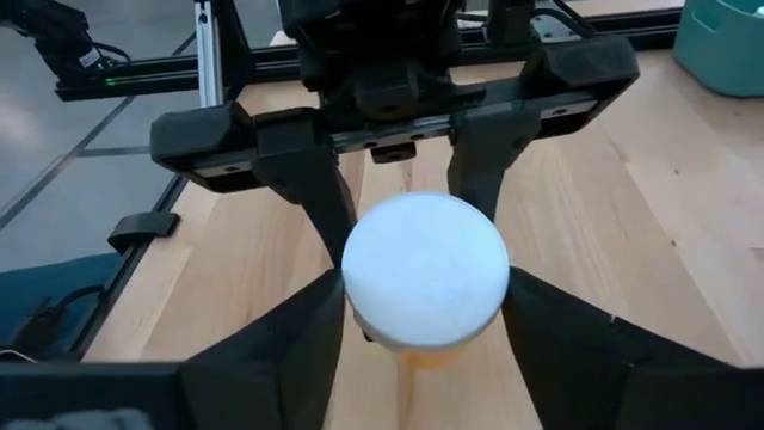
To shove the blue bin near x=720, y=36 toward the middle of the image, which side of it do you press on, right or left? right
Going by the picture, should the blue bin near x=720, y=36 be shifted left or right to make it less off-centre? left
